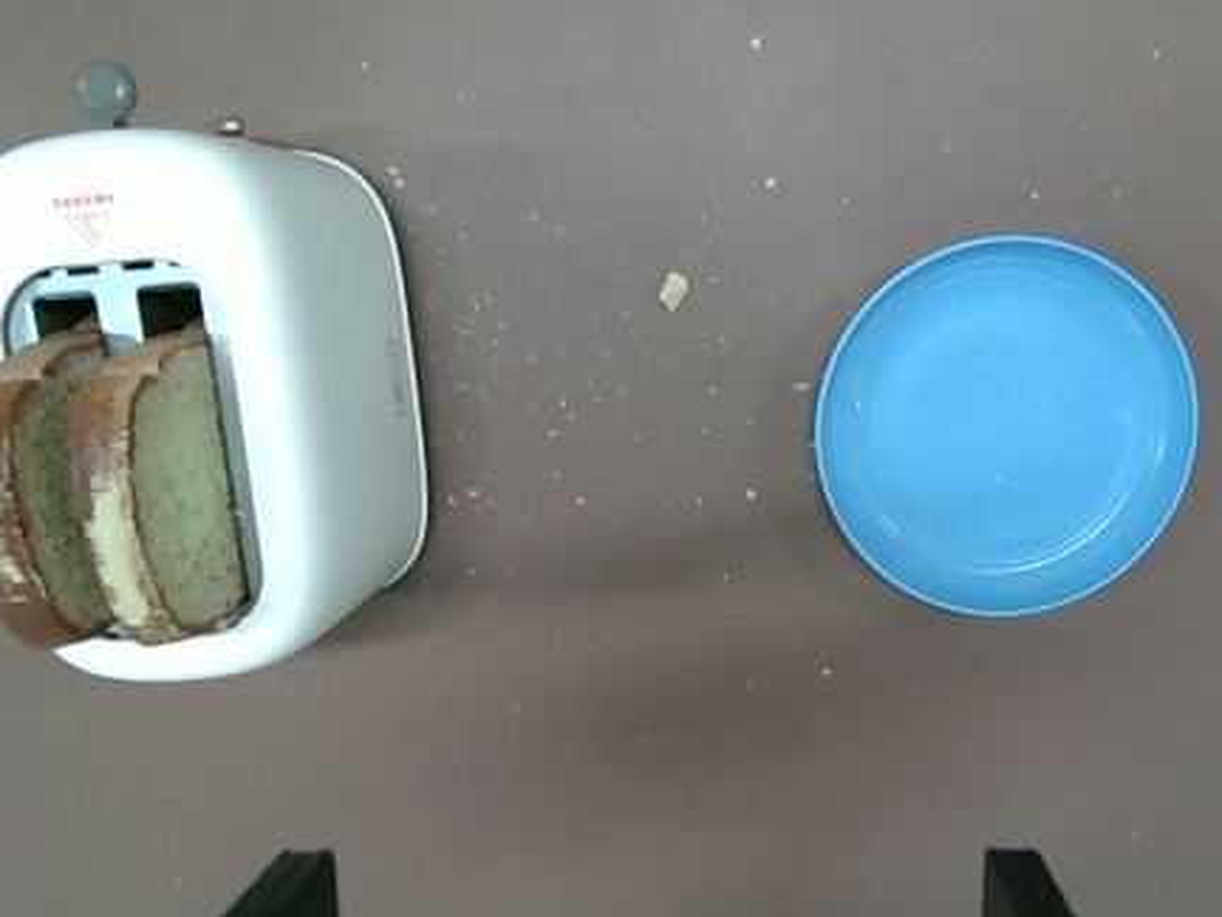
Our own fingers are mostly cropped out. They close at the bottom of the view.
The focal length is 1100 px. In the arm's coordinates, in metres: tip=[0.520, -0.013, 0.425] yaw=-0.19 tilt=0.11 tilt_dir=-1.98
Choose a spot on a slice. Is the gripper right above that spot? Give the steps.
Slice: at (9, 420)
Going straight down, the gripper lands at: (733, 417)
Gap right in the picture ≈ -0.236 m
Gap up in the picture ≈ 0.039 m
Picture right, in the arm's axes = (cos(yaw), sin(yaw)) = (cos(-0.19), sin(-0.19)) = (0.982, -0.189)
Picture up, in the arm's axes = (-sin(yaw), cos(yaw)) = (0.189, 0.982)
Move = gap right × picture right + gap up × picture up = -0.236 × (0.982, -0.189) + 0.039 × (0.189, 0.982) = (-0.224, 0.083) m
New position = tip + move = (0.520, -0.013) + (-0.224, 0.083) = (0.296, 0.070) m
Distance to move = √((-0.224)² + 0.083²) = 0.239 m
Lined up (within 0.02 m)? 0.239 ≥ 0.02, so no
